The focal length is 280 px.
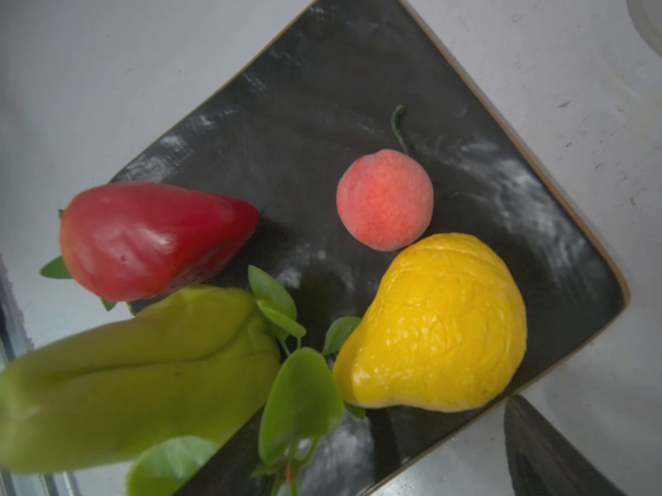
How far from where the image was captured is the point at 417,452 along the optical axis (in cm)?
11.6

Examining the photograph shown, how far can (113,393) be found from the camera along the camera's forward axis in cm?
8.1

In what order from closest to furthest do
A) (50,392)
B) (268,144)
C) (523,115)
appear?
(50,392), (523,115), (268,144)

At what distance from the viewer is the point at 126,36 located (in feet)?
0.778

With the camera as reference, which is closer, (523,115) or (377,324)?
(377,324)

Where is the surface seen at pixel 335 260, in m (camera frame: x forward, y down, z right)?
(0.143, 0.007, 0.004)

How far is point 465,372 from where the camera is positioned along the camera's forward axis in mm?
74

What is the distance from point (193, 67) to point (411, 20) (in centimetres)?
14.9

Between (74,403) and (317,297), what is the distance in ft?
0.286

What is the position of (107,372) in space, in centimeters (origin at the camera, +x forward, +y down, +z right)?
(8.4, 3.2, -5.9)

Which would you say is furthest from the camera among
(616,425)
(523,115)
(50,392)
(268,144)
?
(268,144)

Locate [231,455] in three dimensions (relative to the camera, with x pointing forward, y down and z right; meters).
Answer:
(0.067, 0.045, -0.022)

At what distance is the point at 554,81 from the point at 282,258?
0.163m

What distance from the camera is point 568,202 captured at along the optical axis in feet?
0.368

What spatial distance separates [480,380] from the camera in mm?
73

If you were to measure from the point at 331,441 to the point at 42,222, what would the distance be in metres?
0.245

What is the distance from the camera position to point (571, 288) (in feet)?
0.340

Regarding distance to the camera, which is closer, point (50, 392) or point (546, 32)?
point (50, 392)

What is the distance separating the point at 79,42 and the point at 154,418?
0.951ft

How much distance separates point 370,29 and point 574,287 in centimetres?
16.2

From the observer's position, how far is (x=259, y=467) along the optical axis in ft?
0.237

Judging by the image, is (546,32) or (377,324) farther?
(546,32)

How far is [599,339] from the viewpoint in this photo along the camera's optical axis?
0.103m
